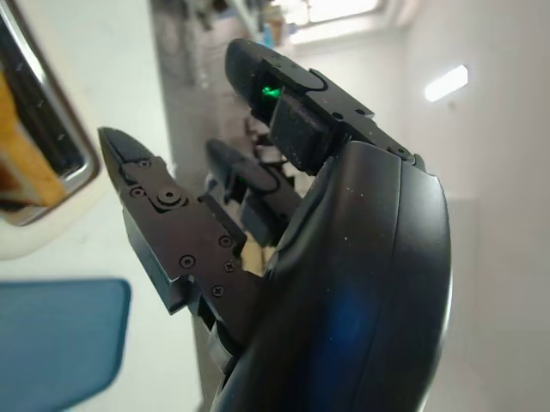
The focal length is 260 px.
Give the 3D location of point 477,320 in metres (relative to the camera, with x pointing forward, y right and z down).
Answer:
(2.740, 2.253, 1.269)

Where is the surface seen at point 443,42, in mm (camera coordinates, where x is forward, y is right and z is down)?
(2879, 1987, -1808)

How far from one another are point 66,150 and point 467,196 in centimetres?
346.0

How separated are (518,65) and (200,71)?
2.903 m

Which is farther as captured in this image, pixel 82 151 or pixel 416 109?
pixel 416 109

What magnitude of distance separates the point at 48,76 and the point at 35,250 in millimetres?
131

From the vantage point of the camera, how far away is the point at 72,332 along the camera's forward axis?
13.23 inches

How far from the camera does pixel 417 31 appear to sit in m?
3.213

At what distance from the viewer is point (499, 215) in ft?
8.034

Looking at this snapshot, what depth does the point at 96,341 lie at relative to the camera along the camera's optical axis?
1.218 ft

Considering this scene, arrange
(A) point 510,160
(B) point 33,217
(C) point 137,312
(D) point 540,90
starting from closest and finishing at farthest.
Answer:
(B) point 33,217 → (C) point 137,312 → (D) point 540,90 → (A) point 510,160

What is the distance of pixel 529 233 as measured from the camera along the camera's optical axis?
7.231 feet

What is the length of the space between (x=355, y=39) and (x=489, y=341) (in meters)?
4.071

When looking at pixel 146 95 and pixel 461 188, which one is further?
pixel 461 188

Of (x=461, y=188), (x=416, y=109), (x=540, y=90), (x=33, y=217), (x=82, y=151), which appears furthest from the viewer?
(x=416, y=109)

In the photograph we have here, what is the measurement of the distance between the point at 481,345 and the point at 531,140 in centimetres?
213.2

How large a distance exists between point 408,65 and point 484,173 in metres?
1.766

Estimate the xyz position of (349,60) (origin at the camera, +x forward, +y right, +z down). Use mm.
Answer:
(3756, 1187, -2068)

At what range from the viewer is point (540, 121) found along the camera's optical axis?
203.0 cm

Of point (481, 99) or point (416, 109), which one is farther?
point (416, 109)

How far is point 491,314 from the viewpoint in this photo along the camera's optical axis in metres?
2.578

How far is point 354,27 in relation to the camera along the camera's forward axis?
143.85 inches

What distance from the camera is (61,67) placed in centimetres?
20.1
